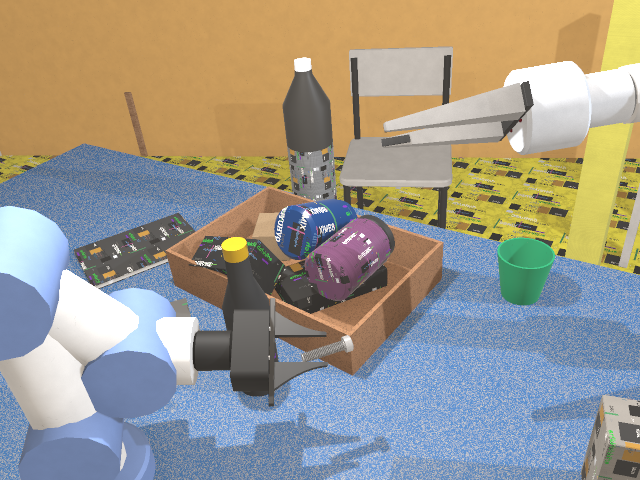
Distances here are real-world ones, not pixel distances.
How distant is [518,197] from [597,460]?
2518mm

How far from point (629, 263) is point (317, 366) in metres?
2.211

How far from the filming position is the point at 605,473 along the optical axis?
561mm

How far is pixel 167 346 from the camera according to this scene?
2.008 feet

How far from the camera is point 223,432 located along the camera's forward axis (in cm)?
74.0

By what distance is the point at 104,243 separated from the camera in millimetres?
1127

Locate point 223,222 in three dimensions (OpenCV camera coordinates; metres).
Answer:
(-0.176, -0.032, 1.052)

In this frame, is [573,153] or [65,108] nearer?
[573,153]

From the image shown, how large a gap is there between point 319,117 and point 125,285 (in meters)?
0.456

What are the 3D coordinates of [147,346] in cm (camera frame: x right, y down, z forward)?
(-17.7, 10.9, 59.1)

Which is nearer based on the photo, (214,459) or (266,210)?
(214,459)

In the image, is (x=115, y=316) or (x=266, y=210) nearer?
(x=115, y=316)

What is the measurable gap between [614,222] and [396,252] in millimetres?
2104

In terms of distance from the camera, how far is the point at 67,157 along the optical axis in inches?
59.73

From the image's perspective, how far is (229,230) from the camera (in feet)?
3.515

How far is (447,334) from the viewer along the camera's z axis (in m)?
0.857

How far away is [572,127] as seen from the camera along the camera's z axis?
0.533 m
